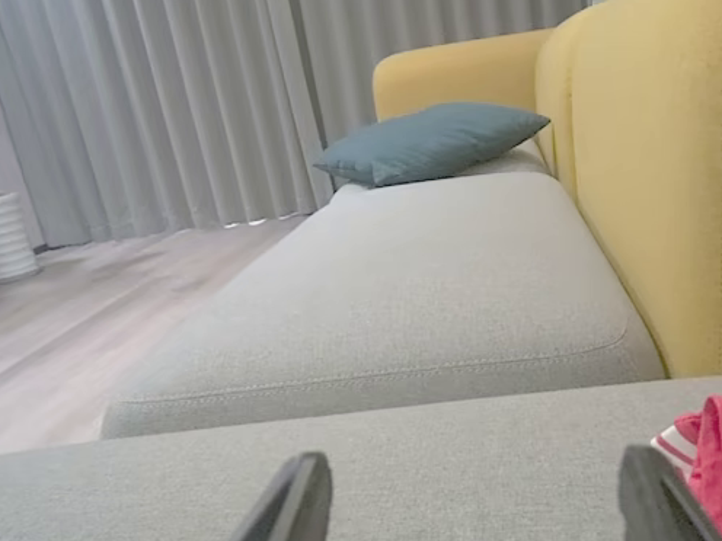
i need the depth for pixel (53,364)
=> About 2.10 m
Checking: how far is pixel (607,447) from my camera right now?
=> About 0.36 m
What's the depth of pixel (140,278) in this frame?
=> About 3.09 m
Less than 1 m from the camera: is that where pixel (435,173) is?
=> Nope
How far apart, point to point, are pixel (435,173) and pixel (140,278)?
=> About 1.72 m
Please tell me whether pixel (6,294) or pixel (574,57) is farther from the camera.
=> Pixel (6,294)
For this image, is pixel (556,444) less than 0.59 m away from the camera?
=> Yep
